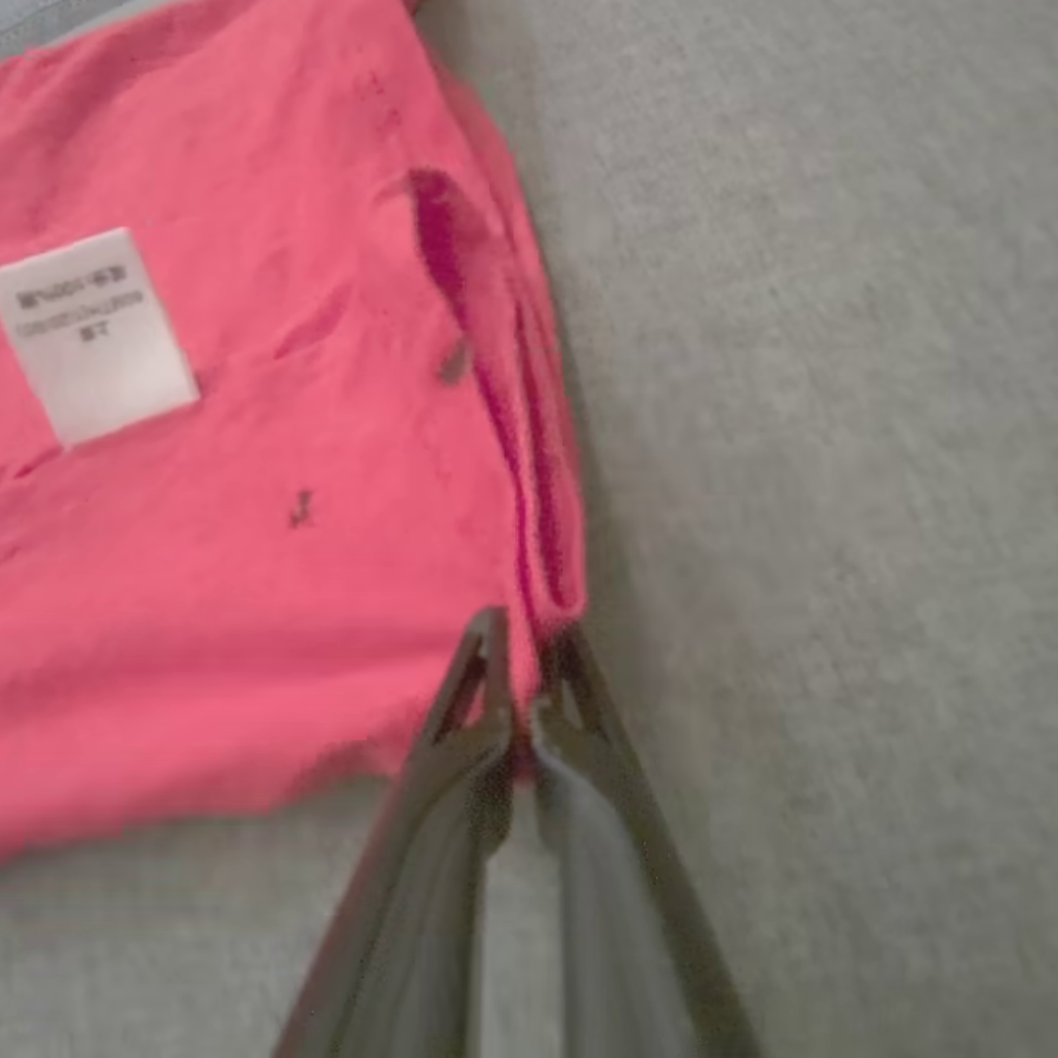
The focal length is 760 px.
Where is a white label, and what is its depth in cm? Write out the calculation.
Position in the image: (89, 337)
Edges: (53, 251), (131, 424)
Apparent size = √((131 − 53)² + (424 − 251)²) = 190 px
True size ≈ 3.2 cm
Depth = focal length × true size / apparent size = 760 × 3.2 / 190 = 12.8 cm
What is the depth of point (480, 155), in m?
0.16
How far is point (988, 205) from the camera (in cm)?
13.2
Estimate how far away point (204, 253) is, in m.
0.17
